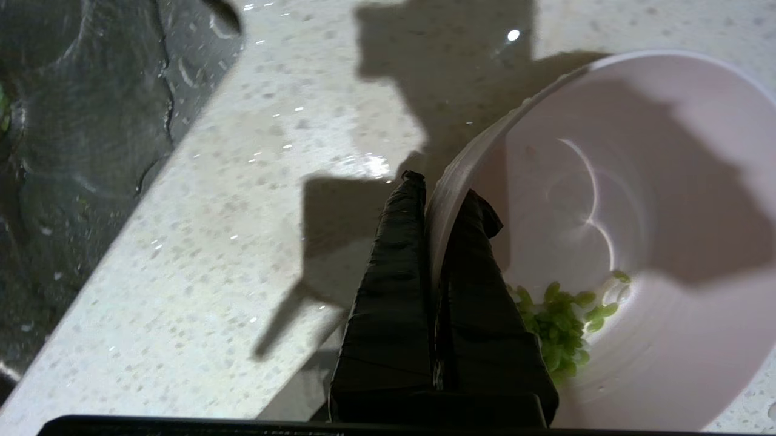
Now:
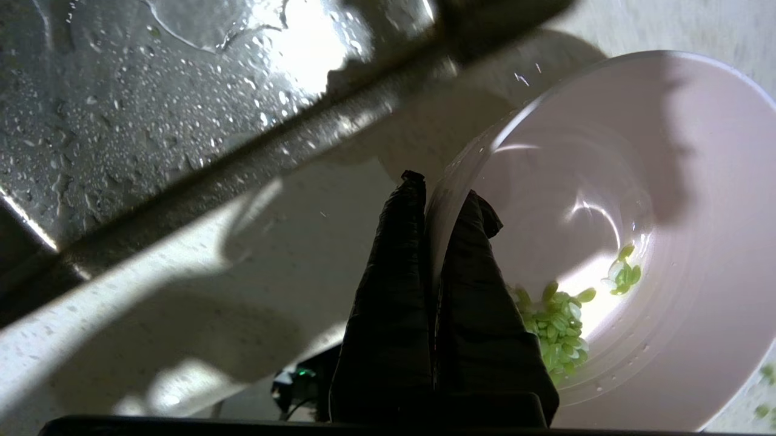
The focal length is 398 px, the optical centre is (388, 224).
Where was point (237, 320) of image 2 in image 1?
out of view
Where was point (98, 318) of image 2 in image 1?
out of view
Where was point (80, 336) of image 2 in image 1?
out of view
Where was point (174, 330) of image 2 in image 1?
out of view
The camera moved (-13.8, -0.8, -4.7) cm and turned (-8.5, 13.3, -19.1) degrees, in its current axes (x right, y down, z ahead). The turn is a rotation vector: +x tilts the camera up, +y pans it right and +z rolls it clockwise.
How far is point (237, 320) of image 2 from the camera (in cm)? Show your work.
Same point in image 1: out of view, so can't triangulate
Depth by eye: about 22.4 cm
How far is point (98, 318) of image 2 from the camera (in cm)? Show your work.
Same point in image 1: out of view, so can't triangulate
Depth by eye: about 21.7 cm
